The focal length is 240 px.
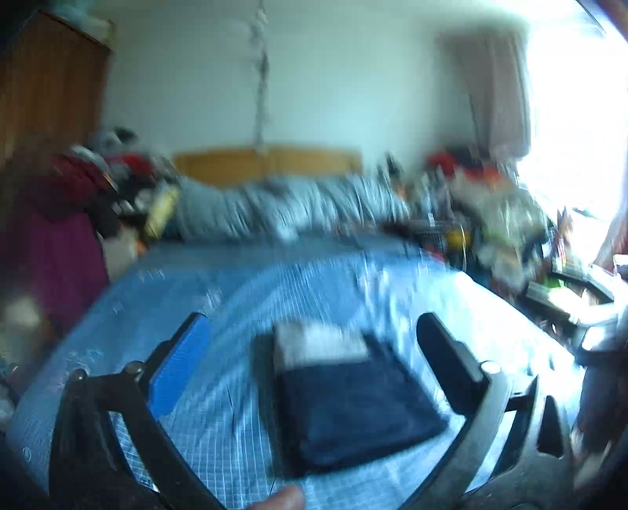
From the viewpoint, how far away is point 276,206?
1157 mm

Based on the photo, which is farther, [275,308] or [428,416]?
[275,308]

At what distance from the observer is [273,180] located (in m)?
1.287

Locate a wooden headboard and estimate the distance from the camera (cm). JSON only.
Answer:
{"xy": [267, 161], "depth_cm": 162.4}

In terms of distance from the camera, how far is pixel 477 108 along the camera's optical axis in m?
1.647

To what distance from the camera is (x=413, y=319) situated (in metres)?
0.599

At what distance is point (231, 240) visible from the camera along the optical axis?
1.170 m

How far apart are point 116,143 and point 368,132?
1.962 m

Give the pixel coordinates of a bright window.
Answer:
(577, 118)

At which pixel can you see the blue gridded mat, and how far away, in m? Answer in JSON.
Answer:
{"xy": [236, 283], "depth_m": 0.796}

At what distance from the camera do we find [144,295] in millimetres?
677

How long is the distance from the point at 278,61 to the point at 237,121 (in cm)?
59.1

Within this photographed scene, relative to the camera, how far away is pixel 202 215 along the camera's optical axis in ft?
3.838

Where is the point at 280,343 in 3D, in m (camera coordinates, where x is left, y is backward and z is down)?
(0.060, -0.479, 0.180)

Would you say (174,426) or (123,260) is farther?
(123,260)

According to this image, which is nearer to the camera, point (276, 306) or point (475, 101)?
point (276, 306)

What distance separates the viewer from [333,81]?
1514mm

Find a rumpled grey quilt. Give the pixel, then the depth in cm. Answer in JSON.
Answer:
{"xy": [283, 204], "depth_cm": 116.7}

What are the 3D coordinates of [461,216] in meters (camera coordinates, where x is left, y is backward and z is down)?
(-1.047, -1.409, -0.276)

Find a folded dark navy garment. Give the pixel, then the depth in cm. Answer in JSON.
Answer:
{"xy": [353, 408], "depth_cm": 32.2}

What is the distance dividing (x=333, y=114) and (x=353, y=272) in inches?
53.54

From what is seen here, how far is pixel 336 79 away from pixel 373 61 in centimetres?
41.1
